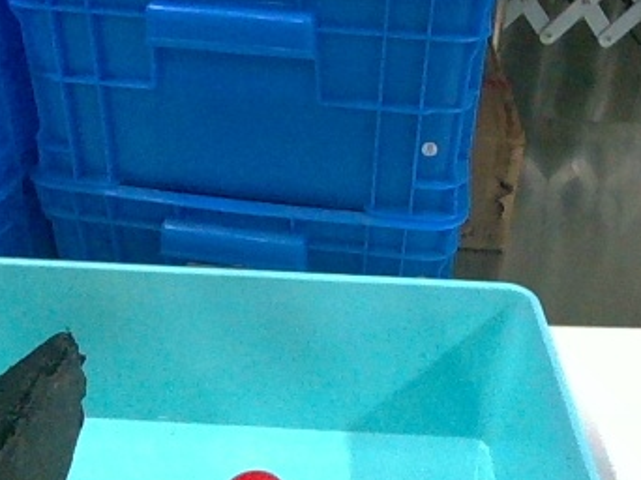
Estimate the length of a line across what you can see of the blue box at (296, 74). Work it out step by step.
Physical span ≈ 30.3 cm
Endpoints: (35, 104), (484, 54)
Span in the image = √((484 - 35)² + (104 - 54)²) = 452 px
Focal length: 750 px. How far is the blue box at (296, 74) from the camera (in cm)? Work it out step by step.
Distance = focal length × physical span / span in the image = 750 × 30.3 / 452 = 50.3 cm
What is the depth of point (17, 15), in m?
0.485
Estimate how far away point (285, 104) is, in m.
0.489
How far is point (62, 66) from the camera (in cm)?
49.4
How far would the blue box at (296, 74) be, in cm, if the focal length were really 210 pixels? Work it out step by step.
Distance = focal length × physical span / span in the image = 210 × 30.3 / 452 = 14.1 cm
